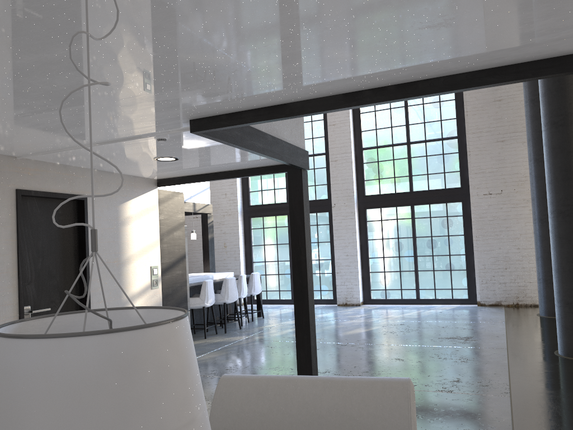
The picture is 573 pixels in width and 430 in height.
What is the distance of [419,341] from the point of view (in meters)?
7.00

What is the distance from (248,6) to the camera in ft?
5.65

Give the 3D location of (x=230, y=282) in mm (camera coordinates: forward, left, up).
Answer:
(8633, 978, -1040)

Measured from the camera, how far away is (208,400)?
15.6 feet

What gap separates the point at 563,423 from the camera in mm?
3757

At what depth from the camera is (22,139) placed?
349 cm

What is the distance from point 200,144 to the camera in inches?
155

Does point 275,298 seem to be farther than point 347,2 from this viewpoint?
Yes

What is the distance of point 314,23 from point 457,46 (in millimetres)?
707

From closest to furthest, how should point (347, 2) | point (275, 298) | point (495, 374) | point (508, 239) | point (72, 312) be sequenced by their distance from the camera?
point (72, 312), point (347, 2), point (495, 374), point (508, 239), point (275, 298)

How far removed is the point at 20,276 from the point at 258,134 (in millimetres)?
2237

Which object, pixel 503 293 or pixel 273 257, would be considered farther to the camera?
pixel 273 257

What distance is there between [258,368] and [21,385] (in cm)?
540

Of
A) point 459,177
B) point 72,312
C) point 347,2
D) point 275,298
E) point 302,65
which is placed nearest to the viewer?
point 72,312

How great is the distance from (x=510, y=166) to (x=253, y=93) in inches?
345

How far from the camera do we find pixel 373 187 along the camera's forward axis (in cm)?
1149

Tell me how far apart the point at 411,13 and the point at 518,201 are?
918 centimetres

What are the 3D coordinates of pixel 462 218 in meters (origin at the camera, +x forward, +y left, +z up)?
(10.71, -3.80, 0.10)

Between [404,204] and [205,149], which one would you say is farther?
[404,204]

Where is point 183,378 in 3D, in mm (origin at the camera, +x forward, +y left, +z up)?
(839, 174, -263)

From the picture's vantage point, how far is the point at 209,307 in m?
8.77

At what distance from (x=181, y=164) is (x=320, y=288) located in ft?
25.0

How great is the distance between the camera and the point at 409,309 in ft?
33.5
